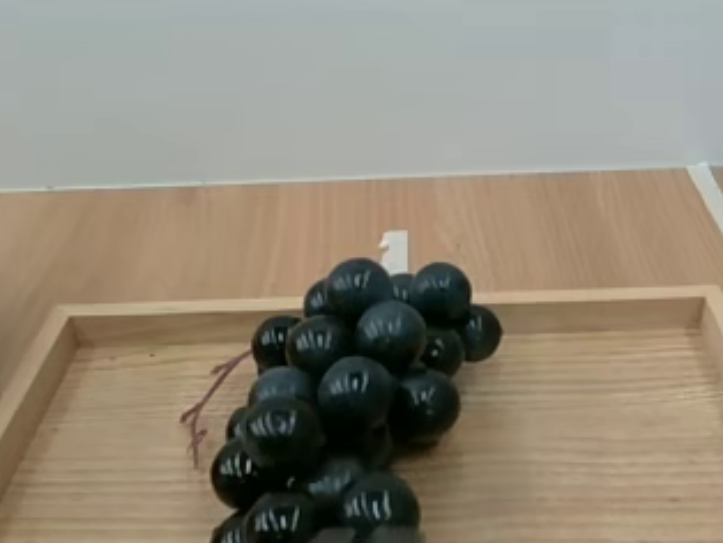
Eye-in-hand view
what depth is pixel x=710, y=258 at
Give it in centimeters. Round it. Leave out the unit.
40
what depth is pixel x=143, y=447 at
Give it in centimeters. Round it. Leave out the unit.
31
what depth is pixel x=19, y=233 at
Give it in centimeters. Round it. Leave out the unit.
47
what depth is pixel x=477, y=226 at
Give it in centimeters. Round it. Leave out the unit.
44
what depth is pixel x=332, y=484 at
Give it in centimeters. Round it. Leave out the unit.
23
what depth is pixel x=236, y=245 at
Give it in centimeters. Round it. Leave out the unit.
44
